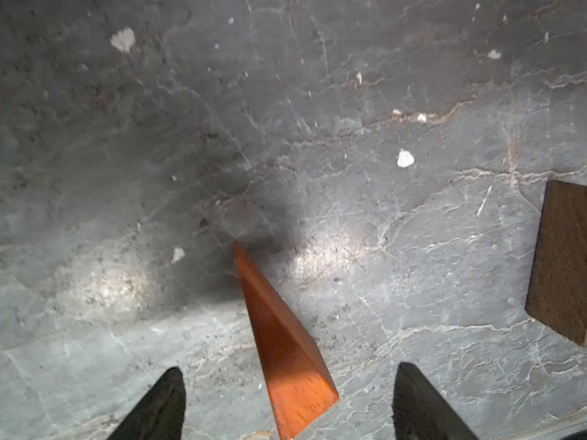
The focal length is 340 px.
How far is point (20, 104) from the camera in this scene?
106mm

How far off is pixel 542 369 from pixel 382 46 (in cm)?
18.3

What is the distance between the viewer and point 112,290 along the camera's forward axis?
128 millimetres

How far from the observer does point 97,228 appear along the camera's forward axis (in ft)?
0.40

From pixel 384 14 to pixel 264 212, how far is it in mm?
84

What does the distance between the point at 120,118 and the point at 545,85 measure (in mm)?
177

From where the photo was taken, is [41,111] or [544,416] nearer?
[41,111]

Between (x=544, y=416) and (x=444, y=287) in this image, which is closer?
(x=444, y=287)

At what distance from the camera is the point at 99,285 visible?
126 millimetres

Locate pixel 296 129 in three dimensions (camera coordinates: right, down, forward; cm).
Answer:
(0.1, -3.3, 12.9)

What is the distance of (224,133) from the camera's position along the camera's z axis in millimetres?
123

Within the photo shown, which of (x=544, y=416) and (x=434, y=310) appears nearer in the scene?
(x=434, y=310)

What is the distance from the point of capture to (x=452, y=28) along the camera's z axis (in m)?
0.13

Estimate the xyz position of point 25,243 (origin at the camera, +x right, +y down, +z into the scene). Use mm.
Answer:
(-92, 7, 117)

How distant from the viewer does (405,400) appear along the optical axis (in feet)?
0.31

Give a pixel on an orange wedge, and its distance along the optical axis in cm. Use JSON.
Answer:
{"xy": [281, 328], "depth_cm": 11.5}

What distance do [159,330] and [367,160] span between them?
104mm

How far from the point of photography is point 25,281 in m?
0.12
